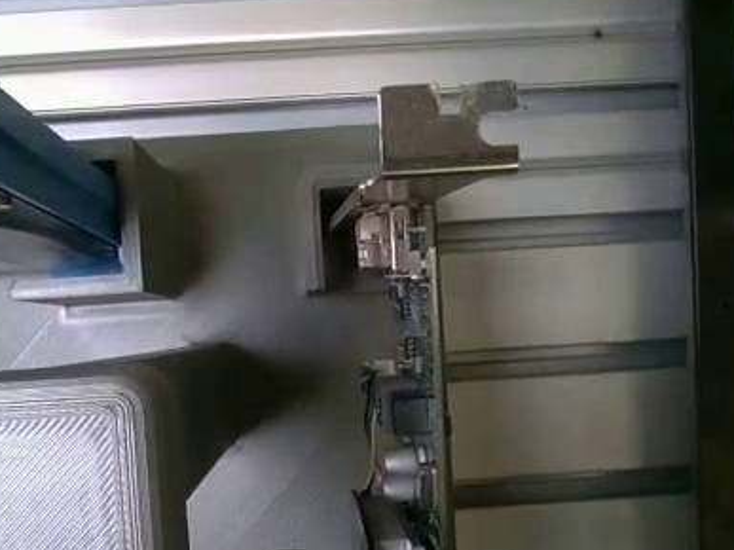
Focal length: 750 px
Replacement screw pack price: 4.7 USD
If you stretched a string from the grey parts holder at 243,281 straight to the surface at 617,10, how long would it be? Approx. 5.5 inches.
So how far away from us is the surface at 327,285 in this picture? Approx. 7.7 inches.
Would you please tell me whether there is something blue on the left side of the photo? Yes, there is something blue on the left side.
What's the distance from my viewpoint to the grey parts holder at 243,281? Approx. 8.7 inches.
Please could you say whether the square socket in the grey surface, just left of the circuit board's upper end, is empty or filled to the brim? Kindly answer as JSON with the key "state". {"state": "empty"}
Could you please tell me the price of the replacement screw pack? 4.7 USD
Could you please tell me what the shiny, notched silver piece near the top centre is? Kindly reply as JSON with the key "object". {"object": "metal bracket"}
